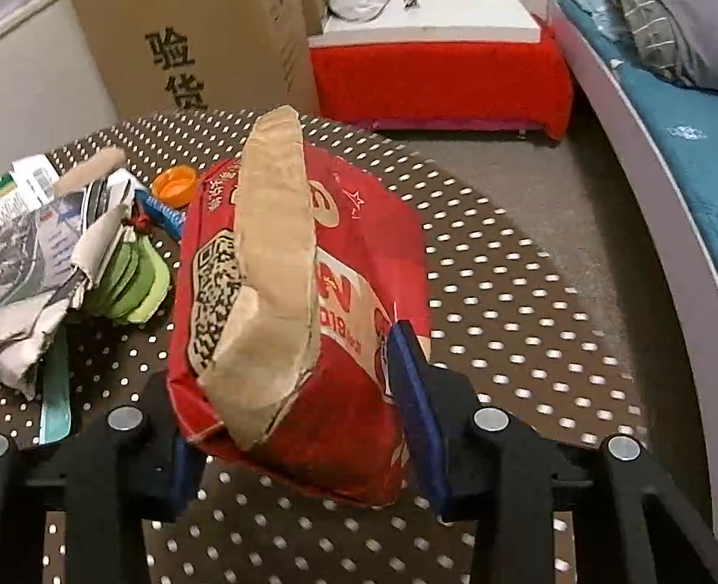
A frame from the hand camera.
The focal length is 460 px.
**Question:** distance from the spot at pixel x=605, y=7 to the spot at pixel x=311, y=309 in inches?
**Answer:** 53.8 in

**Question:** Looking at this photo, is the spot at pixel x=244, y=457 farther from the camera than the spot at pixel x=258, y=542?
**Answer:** No

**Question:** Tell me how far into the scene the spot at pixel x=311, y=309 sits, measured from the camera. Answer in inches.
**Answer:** 3.0 in

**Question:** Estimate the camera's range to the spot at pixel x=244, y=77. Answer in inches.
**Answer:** 35.4 in

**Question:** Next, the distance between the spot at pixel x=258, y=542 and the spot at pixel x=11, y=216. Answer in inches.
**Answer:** 10.0 in

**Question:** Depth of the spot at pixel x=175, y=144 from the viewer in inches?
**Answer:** 12.4 in

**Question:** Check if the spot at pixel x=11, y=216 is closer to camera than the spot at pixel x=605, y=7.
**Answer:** Yes

